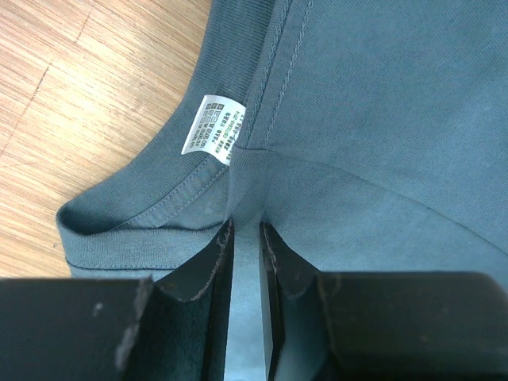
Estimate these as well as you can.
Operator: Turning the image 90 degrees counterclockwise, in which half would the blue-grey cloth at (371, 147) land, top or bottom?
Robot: Top
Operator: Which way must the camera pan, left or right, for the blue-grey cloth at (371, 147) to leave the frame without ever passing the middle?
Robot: Left
